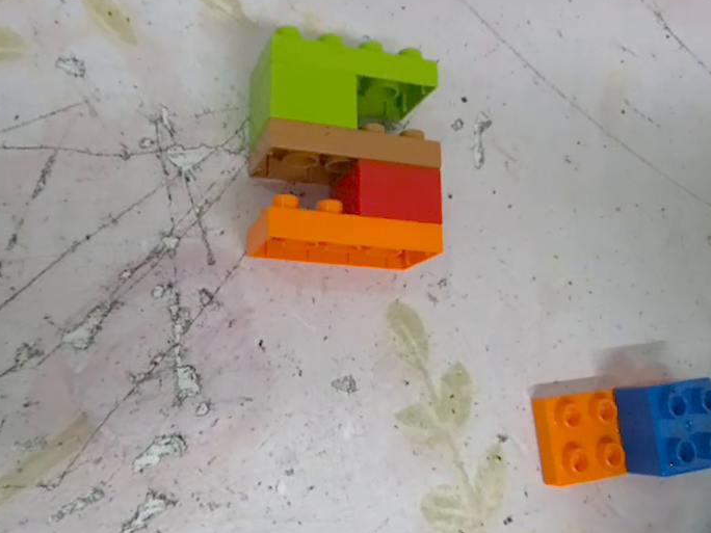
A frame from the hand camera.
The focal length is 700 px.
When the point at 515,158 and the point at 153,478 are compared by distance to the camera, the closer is the point at 153,478.
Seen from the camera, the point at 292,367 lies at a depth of ten inches.
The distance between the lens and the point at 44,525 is eight inches.
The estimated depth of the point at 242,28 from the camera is eleven inches.
